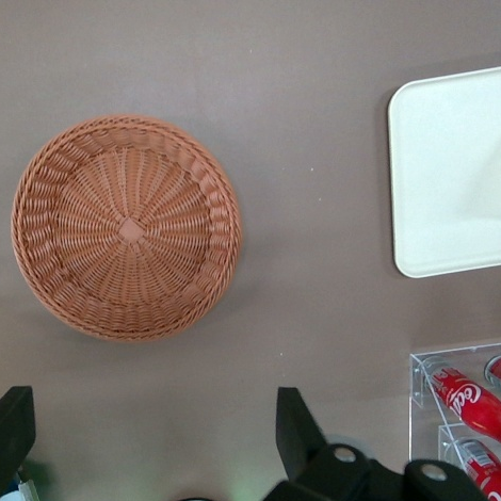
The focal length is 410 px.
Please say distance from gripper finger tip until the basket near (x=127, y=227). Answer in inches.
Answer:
It's 16.6in.
